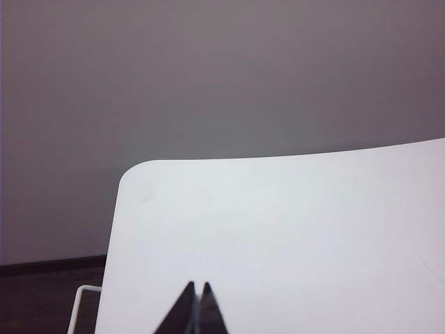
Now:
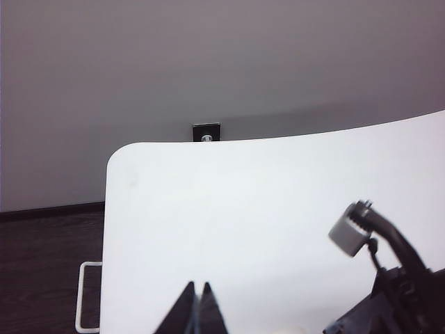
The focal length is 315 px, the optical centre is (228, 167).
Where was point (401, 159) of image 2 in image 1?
out of view
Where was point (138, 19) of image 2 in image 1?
[160, 54]
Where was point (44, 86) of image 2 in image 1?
[66, 124]
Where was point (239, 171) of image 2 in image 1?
[266, 186]
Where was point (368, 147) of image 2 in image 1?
[414, 162]
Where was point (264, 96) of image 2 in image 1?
[287, 133]
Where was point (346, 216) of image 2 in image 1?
moved
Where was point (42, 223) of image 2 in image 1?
[52, 277]
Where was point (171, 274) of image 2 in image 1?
hidden
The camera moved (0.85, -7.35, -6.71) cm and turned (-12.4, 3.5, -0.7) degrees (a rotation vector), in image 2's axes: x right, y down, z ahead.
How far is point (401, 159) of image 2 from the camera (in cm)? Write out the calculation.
Match in image 1: out of view, so can't triangulate
Depth by eye: about 53.4 cm
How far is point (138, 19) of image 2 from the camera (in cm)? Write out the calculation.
Match in image 1: (160, 54)
Lens distortion: small
With the camera's turn undone = (160, 54) rotated by (12.4, -3.5, 0.7) degrees = (133, -35)
Parallax in y = -35 - 19 = -54 px
Pixels from centre = -35 - 167 = -202 px
Depth = (focal length * move down - pixels from centre * move ahead) / parallax = (315 * (-7.35) - (-202) * (-6.71)) / (-54) = (-2315.25 - 1355.42) / (-54) = -3670.67 / (-54) = 68.0 cm
